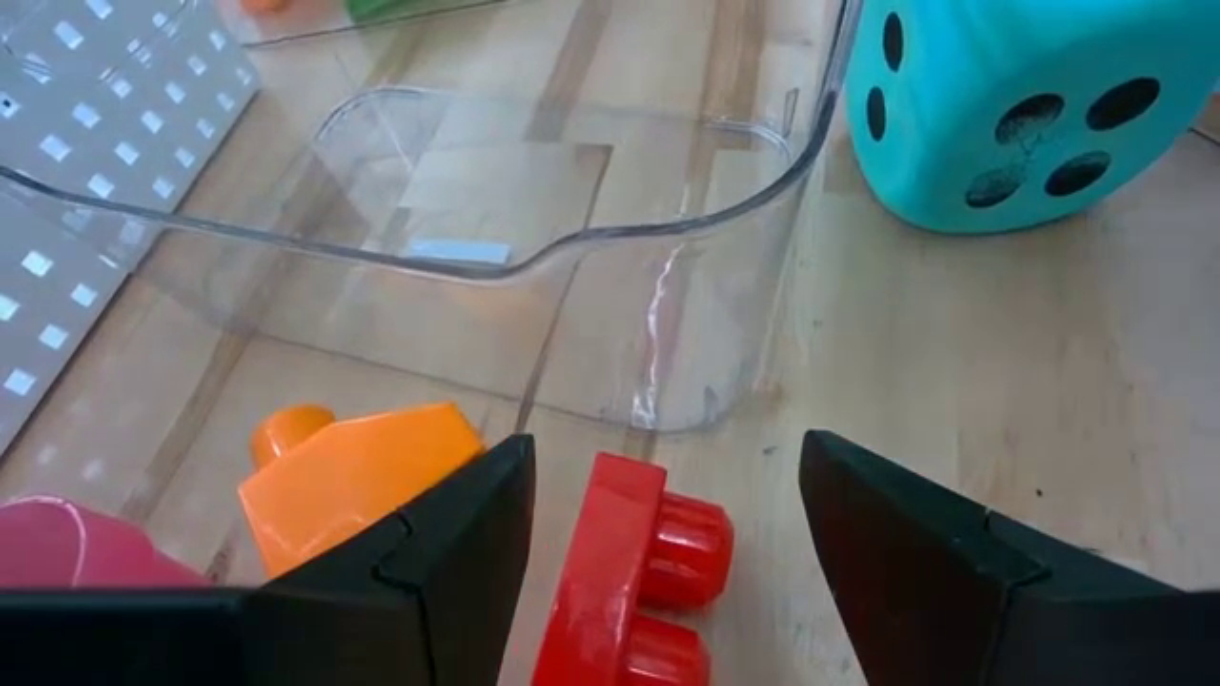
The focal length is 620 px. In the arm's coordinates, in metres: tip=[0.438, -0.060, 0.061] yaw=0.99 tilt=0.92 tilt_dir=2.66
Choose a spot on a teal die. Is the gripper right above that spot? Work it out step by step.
Teal die: at (1022, 98)
Where the gripper would land: (683, 535)
Gap right in the picture ≈ 0.101 m
Gap up in the picture ≈ 0.106 m
Picture right, in the arm's axes = (cos(yaw), sin(yaw)) = (cos(0.99), sin(0.99)) = (0.549, 0.836)
Picture up, in the arm's axes = (-sin(yaw), cos(yaw)) = (-0.836, 0.549)
Move = gap right · picture right + gap up · picture up = 0.101 · (0.549, 0.836) + 0.106 · (-0.836, 0.549) = (-0.033, 0.143) m
Target = tip + move = (0.438, -0.060) + (-0.033, 0.143) = (0.405, 0.083) m
Length of the move = √((-0.033)² + 0.143²) = 0.147 m
Lined up (within 0.02 m)? 0.147 ≥ 0.02, so no
